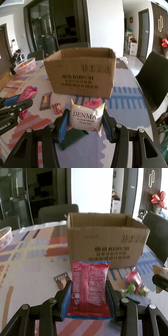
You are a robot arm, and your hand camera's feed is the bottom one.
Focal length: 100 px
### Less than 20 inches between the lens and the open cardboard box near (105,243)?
Yes

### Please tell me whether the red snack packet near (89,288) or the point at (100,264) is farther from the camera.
The point at (100,264)

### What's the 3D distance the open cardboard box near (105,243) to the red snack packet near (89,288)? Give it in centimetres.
15.3 centimetres

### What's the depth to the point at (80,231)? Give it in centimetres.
21.1 centimetres

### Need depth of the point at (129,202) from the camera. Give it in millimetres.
2829 millimetres

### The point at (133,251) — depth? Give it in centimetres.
26.1 centimetres

